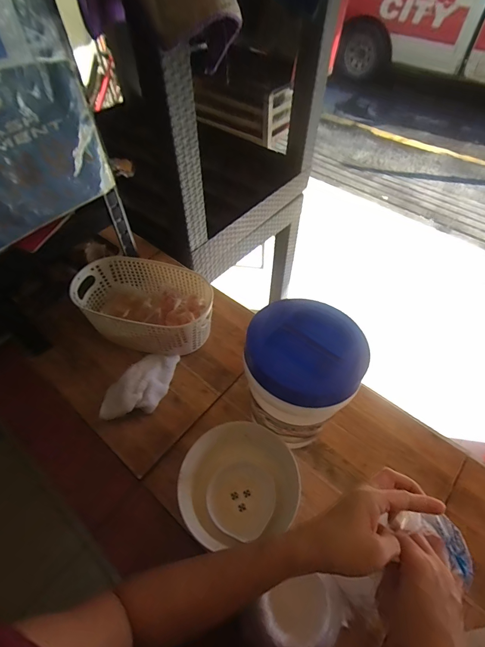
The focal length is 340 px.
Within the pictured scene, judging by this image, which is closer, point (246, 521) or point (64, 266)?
point (246, 521)

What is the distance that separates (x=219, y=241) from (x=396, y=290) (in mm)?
1239

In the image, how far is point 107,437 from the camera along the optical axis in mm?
594

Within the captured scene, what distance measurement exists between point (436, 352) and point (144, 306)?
152.5cm

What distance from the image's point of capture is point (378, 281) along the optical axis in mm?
1844

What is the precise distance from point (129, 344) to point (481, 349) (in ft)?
5.47

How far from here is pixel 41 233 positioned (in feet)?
1.81

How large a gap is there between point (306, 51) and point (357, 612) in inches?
45.79

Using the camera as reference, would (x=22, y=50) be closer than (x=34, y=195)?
Yes

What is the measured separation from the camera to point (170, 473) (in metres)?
0.58

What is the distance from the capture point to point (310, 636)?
37.3 cm

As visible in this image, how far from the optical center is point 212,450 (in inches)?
21.08

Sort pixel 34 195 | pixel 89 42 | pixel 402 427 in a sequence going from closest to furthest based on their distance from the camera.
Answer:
pixel 34 195 < pixel 402 427 < pixel 89 42

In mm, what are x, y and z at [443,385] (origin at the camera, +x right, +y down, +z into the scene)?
(962, 296, 1607)

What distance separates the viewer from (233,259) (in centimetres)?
108.9

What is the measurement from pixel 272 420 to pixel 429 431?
316 millimetres

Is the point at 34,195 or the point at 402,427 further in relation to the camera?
the point at 402,427

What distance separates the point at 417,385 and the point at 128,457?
1.50m

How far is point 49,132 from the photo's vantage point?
502mm

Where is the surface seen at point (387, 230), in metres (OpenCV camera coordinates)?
(0.874, -0.562, 2.023)

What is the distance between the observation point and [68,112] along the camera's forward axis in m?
0.50

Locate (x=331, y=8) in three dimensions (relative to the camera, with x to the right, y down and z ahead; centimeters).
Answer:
(21.6, -77.0, 82.0)

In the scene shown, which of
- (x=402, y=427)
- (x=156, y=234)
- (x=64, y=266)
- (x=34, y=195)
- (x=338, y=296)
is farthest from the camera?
(x=338, y=296)
